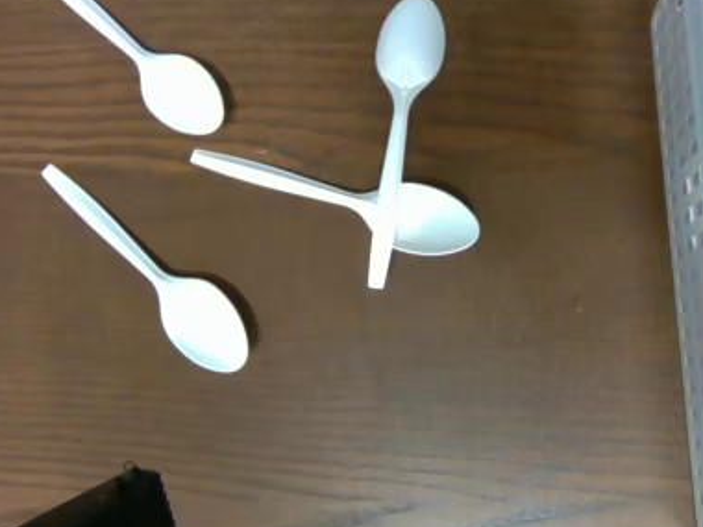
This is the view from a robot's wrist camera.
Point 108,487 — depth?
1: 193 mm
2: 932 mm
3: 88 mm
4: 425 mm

3

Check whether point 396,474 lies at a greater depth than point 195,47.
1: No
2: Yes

1

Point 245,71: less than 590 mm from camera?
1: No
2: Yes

2

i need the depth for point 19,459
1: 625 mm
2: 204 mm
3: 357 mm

3

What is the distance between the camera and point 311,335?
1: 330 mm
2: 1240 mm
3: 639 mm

1

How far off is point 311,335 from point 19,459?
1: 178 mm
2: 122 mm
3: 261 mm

1

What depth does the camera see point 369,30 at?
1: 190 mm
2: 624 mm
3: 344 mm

3

